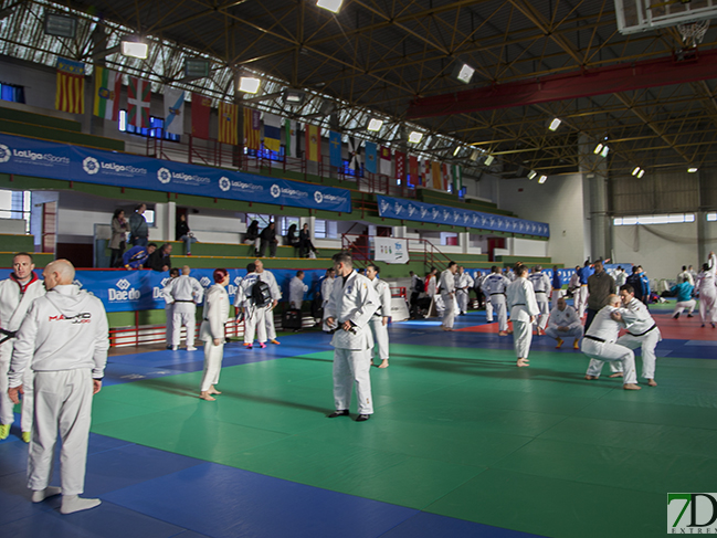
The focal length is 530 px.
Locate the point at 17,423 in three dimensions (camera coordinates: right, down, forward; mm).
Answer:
(-4363, 1978, 6849)

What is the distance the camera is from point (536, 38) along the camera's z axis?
1811 cm

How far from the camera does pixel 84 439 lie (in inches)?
168

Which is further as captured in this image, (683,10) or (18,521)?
(683,10)

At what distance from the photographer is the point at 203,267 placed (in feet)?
53.2

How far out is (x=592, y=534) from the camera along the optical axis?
3558 millimetres

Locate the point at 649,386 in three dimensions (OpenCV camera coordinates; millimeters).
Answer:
(4507, 1816, 8131)

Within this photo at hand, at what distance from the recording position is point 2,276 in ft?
37.5

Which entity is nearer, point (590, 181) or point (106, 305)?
point (106, 305)

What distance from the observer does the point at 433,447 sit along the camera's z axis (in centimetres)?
548

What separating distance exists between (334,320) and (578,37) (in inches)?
810

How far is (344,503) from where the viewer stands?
13.8 feet

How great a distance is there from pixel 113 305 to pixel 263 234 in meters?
6.95

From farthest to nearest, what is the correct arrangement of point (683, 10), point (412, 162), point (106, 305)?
1. point (412, 162)
2. point (106, 305)
3. point (683, 10)

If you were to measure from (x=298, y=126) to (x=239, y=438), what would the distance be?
25.0 meters

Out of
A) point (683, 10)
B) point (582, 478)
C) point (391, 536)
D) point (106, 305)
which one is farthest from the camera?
point (106, 305)

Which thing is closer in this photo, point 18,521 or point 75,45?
point 18,521

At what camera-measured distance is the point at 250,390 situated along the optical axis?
853cm

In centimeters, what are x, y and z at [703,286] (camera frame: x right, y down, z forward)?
(1049, 54, 1592)

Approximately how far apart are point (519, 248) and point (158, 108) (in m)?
26.1

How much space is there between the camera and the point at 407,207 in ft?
91.0

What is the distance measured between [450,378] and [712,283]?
11.2 m

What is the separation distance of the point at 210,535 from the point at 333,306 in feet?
12.2
